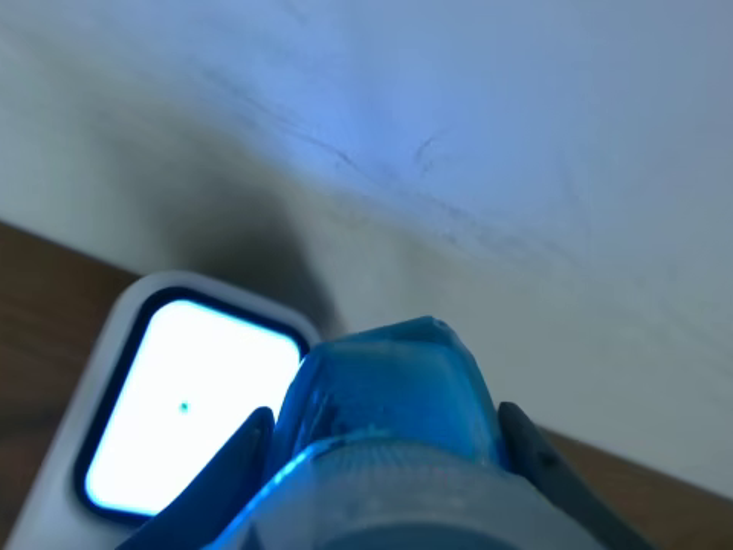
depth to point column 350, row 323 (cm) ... 30
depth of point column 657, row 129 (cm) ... 18
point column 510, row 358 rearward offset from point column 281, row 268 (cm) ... 6
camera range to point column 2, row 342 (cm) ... 23
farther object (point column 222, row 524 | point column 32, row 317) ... point column 32, row 317
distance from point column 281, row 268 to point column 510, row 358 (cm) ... 16
